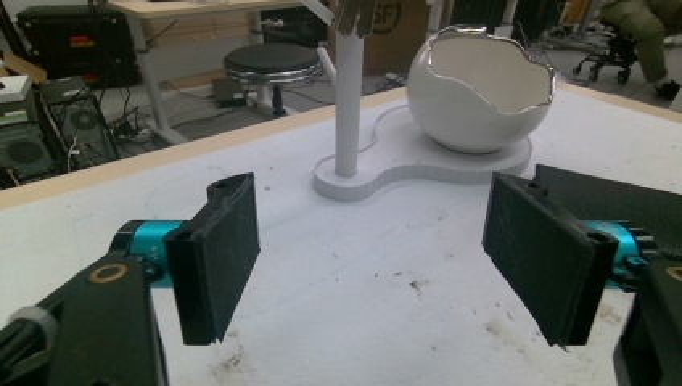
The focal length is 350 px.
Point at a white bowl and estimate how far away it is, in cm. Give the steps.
Pixel: (472, 108)
Opposite edges: (414, 60), (539, 123)
Apparent size = √((539 − 414)² + (123 − 60)²) = 140 px
Real size ≈ 12.5 cm
Depth = focal length × real size ÷ apparent size = 350 × 12.5 ÷ 140 = 31.2 cm
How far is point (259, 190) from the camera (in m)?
0.30
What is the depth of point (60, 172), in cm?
114.2
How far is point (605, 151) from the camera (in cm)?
39.0
